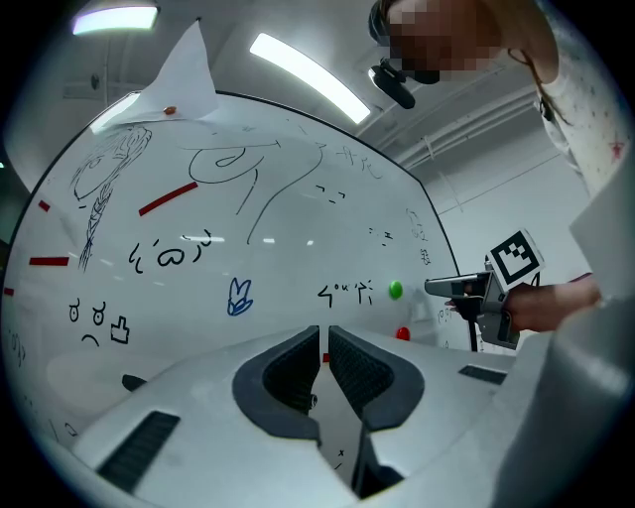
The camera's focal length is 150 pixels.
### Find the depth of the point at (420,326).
~23.7 centimetres

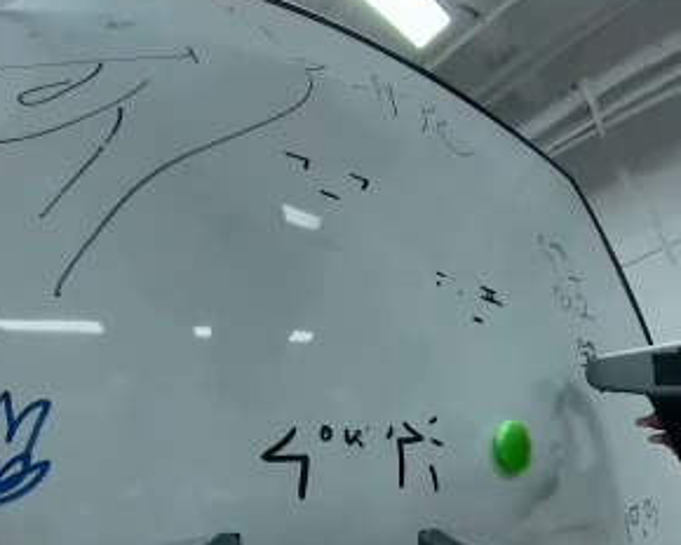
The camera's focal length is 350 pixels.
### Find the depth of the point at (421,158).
~32.0 centimetres

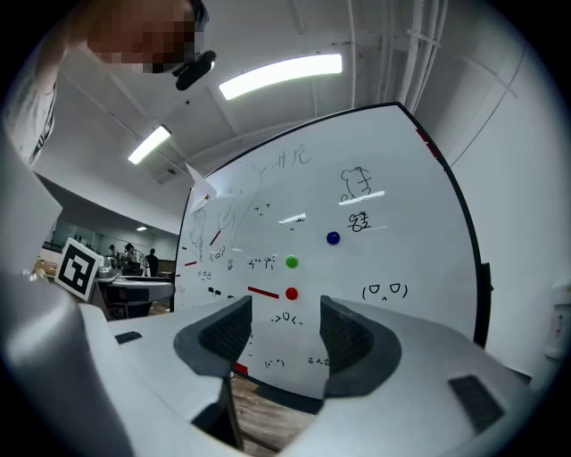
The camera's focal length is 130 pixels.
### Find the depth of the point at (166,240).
~338.6 centimetres

